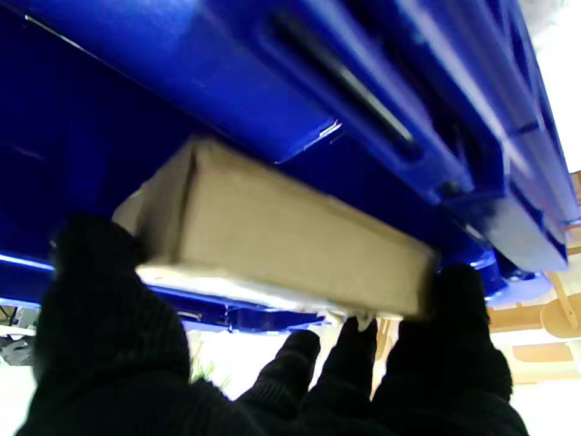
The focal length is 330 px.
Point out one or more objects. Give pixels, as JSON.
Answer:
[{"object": "cardboard package", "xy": [278, 241]}]

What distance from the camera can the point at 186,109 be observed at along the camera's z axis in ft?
0.809

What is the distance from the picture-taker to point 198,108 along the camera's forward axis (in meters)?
0.245

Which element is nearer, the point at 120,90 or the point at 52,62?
the point at 52,62

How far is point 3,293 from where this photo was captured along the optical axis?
0.160m

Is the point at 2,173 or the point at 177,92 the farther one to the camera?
the point at 177,92

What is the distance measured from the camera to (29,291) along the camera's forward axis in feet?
0.546

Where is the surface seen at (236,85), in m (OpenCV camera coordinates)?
(-0.034, -0.087, 0.227)

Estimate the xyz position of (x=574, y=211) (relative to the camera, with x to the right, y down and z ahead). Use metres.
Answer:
(0.106, -0.003, 0.114)

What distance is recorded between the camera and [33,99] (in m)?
0.188

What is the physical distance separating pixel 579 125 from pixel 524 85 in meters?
0.242

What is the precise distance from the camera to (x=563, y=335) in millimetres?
378

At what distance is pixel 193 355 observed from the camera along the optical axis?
703 mm

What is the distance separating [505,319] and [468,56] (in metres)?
0.479

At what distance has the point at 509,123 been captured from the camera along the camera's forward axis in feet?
0.257

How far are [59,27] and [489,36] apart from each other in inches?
8.92

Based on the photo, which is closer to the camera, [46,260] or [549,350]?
[46,260]
